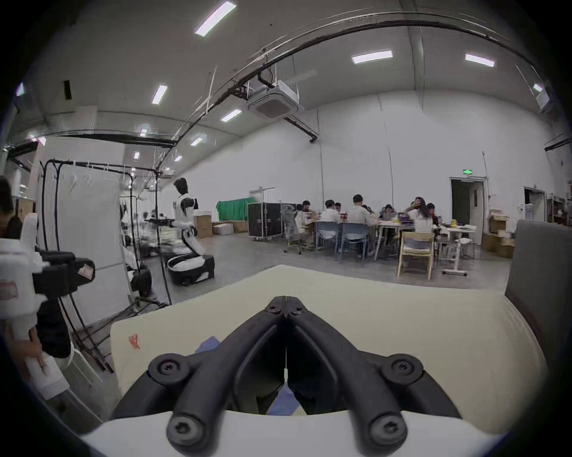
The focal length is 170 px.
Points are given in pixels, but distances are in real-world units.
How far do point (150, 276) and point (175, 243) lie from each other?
130.4cm

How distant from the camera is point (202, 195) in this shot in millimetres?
9754

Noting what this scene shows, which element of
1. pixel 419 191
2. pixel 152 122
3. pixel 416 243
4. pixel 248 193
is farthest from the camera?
pixel 248 193

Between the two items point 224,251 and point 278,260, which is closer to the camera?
point 278,260

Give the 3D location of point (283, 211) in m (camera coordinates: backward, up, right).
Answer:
(-3.969, 0.397, -0.047)

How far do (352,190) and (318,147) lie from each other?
2202 millimetres

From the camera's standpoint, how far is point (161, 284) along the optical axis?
203.8cm

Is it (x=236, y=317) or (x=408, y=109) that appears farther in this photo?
(x=408, y=109)

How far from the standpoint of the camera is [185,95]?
4184 millimetres

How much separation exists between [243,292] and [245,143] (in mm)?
9395

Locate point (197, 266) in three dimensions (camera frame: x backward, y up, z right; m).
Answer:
(-2.183, -0.541, -1.268)

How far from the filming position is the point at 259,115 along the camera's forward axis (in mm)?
3378

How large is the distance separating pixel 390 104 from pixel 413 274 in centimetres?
583.5

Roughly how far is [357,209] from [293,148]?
5157 millimetres

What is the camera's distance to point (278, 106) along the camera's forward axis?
3.075 meters

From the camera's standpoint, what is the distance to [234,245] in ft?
17.027

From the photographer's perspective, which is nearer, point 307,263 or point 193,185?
point 307,263

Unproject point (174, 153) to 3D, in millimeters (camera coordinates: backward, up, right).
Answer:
(-8433, 4669, -6947)

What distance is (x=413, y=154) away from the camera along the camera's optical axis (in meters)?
4.175

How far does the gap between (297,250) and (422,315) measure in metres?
3.834

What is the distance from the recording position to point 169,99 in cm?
406.5

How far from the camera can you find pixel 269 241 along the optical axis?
228.34 inches

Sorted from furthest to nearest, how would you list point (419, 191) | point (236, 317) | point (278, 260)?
point (419, 191) > point (278, 260) > point (236, 317)
